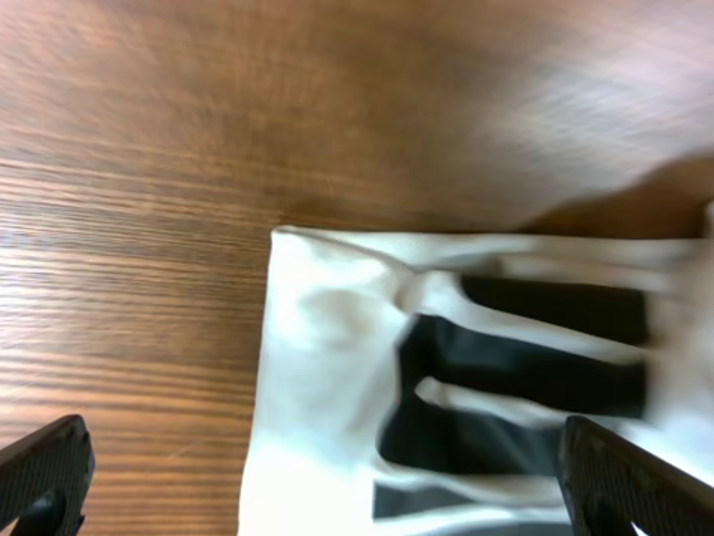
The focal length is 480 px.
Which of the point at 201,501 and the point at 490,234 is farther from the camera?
the point at 201,501

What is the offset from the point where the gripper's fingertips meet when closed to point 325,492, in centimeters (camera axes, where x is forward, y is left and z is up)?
(5.7, 0.3, -3.7)

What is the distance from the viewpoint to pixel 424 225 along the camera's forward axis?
161 mm

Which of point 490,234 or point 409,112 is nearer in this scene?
point 409,112

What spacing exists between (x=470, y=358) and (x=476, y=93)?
0.079 m

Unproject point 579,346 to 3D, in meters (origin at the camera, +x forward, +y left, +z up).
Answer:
(0.150, -0.067, -0.024)

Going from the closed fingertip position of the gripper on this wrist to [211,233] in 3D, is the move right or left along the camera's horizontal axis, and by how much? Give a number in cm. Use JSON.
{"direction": "left", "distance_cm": 3.7}

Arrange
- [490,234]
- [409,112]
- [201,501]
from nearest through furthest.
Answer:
[409,112] < [490,234] < [201,501]

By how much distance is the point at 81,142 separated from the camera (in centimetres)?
12.1

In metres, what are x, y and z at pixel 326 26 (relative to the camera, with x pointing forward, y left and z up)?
(0.125, 0.008, 0.063)

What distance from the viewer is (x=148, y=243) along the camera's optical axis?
5.47 inches

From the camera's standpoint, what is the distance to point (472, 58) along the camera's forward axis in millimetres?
139

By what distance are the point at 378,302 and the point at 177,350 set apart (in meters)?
0.071

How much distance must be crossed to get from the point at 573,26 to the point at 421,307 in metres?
0.092

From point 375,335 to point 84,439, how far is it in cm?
8.0

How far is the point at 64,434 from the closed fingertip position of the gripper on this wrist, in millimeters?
47

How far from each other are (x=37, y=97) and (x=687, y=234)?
22.3 cm

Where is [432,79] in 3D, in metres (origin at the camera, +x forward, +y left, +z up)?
(0.139, -0.021, 0.053)

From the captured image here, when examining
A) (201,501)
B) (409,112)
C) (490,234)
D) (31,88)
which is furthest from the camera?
(201,501)

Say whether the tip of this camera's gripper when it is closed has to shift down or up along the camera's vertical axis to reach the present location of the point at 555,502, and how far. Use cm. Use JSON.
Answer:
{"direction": "down", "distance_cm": 4.1}

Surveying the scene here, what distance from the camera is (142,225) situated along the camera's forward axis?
136 millimetres

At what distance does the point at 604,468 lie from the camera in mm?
82

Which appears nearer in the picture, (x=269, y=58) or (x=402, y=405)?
(x=269, y=58)

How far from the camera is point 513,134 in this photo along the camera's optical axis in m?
0.154

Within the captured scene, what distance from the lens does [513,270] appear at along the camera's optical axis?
0.560ft

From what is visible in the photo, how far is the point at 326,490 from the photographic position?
151 mm

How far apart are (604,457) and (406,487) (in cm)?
8.3
